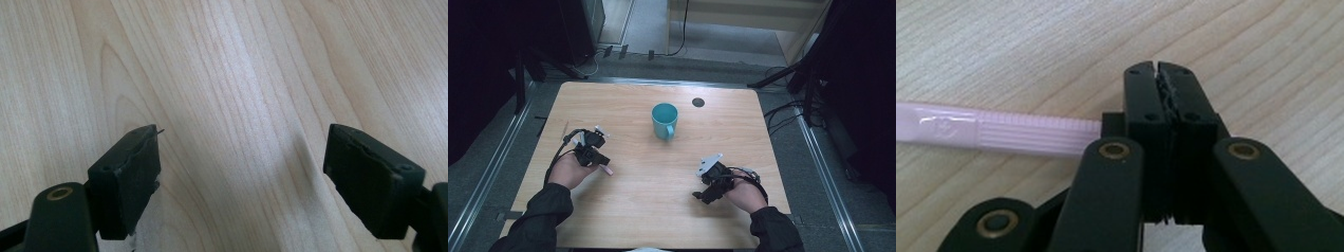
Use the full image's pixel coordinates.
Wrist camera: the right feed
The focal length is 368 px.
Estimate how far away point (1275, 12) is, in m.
0.129
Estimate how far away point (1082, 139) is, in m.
0.119
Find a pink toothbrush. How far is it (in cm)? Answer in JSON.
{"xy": [939, 130], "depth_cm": 11.4}
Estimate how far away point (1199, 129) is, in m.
0.078
